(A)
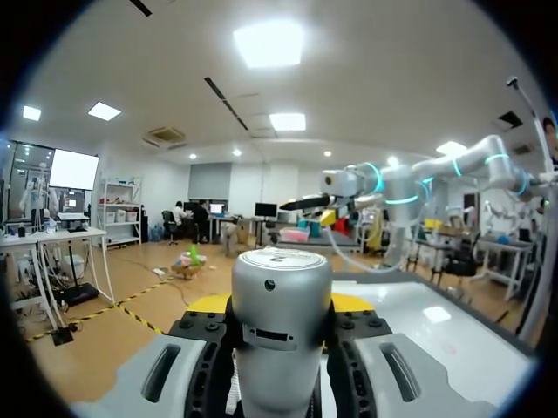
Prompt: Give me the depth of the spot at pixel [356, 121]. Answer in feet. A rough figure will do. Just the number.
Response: 9

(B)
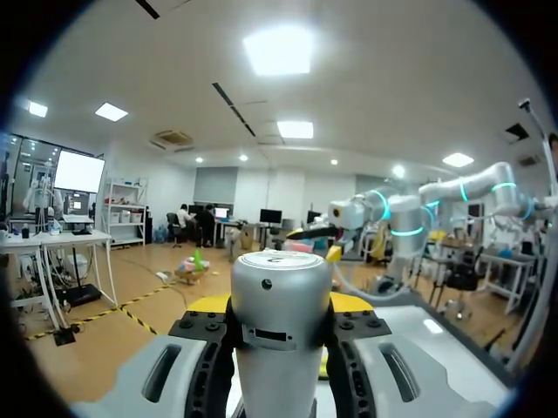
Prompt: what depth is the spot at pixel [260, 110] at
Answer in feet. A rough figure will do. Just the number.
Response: 8

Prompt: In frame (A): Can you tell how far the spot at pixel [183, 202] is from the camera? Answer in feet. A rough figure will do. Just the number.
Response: 18

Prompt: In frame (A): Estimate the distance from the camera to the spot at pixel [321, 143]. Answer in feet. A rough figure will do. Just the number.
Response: 12

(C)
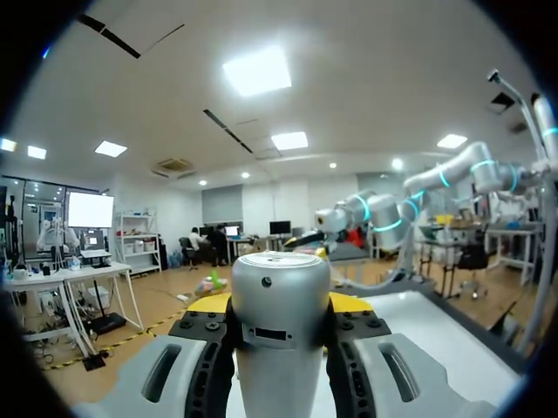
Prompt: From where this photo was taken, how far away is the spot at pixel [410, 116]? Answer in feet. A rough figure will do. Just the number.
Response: 7

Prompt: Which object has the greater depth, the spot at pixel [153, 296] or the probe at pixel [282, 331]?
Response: spot at pixel [153, 296]

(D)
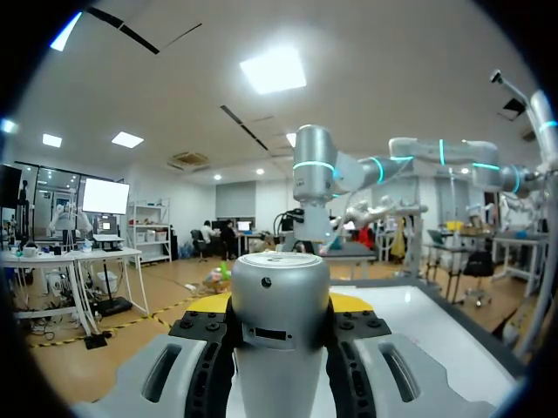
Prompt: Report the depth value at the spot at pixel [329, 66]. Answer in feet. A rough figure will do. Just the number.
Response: 5

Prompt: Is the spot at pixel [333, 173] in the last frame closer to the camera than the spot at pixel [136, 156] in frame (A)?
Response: yep

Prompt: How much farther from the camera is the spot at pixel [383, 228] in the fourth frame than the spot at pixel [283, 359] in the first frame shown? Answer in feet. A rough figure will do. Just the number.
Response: 16

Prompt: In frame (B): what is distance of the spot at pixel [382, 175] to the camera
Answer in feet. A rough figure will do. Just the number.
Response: 16

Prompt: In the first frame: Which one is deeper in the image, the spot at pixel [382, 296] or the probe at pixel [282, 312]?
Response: spot at pixel [382, 296]

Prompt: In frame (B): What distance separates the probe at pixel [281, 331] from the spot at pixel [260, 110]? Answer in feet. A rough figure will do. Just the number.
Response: 10

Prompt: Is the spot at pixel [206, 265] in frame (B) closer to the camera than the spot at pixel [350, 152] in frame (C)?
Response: yep

